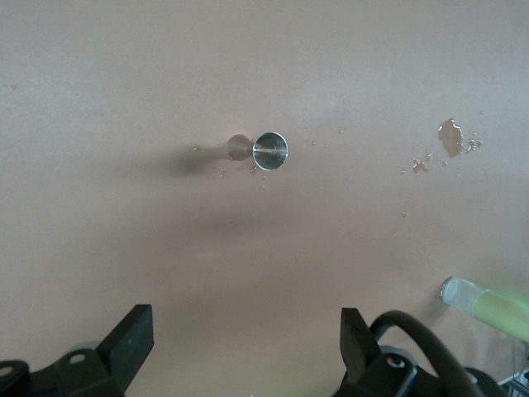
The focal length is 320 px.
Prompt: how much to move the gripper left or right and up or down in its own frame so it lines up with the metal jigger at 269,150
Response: right 0.012 metres, up 0.105 metres

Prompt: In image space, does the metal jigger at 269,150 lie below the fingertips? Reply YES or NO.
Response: NO

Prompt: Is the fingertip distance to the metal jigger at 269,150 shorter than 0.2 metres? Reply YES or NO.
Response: NO

